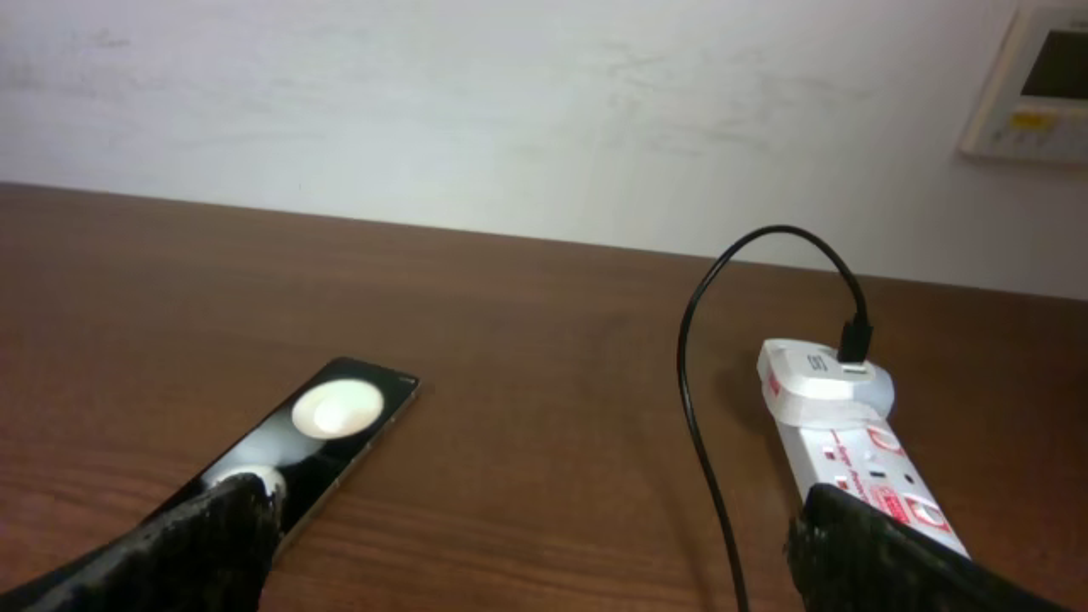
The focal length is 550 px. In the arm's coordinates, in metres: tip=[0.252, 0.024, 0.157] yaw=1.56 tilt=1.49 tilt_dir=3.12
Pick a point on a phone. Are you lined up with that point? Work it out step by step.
Phone: at (315, 434)
Spot straight below the gripper: below the image
Offset right in the image: about -0.128 m
Offset up in the image: about 0.187 m
Image right, in the arm's axes = (cos(yaw), sin(yaw)) = (cos(1.56), sin(1.56)) = (0.011, 1.000)
Image up, in the arm's axes = (-sin(yaw), cos(yaw)) = (-1.000, 0.011)
Move = offset right * image right + offset up * image up = -0.128 * (0.011, 1.000) + 0.187 * (-1.000, 0.011) = (-0.188, -0.126) m
Goal = tip + move = (0.252, 0.024) + (-0.188, -0.126) = (0.064, -0.102) m
Length of the move = sqrt((-0.188)^2 + (-0.126)^2) = 0.226 m
Lined up (within 0.02 m)? 0.226 >= 0.02, so no
